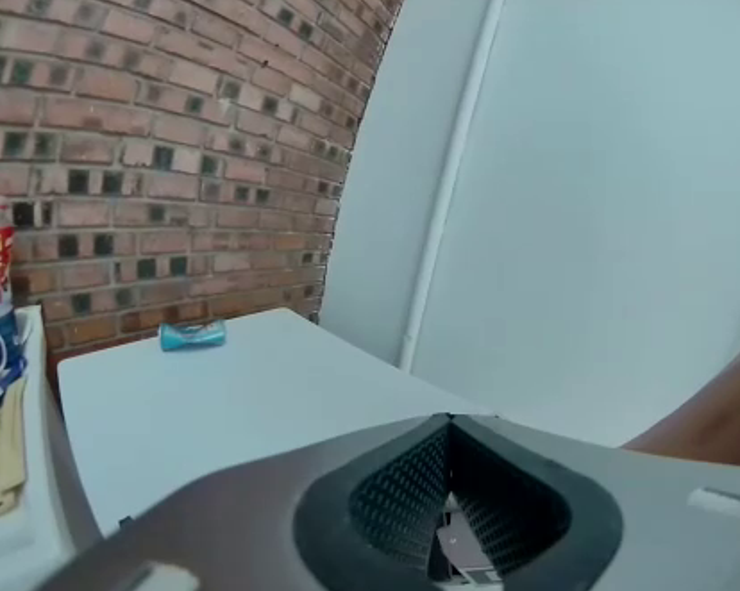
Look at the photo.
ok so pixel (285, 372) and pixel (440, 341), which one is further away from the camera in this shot pixel (440, 341)
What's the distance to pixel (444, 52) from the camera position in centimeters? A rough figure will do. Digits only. 66
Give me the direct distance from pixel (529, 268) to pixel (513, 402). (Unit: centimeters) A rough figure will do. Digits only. 41
